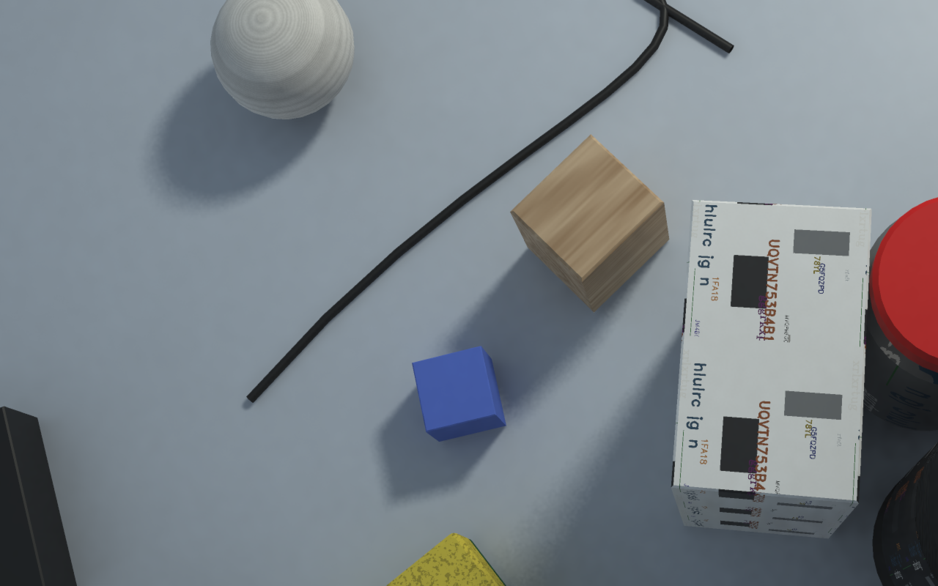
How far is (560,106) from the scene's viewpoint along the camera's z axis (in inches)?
27.52

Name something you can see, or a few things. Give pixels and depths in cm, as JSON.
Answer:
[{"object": "block", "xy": [592, 223], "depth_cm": 62.1}, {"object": "box", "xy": [772, 368], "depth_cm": 49.9}]

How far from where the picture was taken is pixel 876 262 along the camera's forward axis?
1.724 feet

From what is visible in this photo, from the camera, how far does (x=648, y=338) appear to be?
0.67 m

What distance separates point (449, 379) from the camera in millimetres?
645

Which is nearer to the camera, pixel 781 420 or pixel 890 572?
pixel 781 420

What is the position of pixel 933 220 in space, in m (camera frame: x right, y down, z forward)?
(0.164, -0.026, 0.524)

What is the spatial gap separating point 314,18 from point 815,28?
9.09 inches

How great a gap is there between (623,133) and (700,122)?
0.04 metres

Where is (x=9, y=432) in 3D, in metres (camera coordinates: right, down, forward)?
(-0.207, 0.063, 0.669)

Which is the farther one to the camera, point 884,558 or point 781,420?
point 884,558

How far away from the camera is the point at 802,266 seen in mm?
505

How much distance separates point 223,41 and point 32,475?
0.22 meters

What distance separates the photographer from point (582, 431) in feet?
2.17

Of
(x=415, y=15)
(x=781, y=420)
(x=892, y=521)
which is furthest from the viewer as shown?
(x=415, y=15)

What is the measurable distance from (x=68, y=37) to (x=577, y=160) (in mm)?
288

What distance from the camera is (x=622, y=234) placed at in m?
0.62

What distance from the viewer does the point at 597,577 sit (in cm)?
64.5
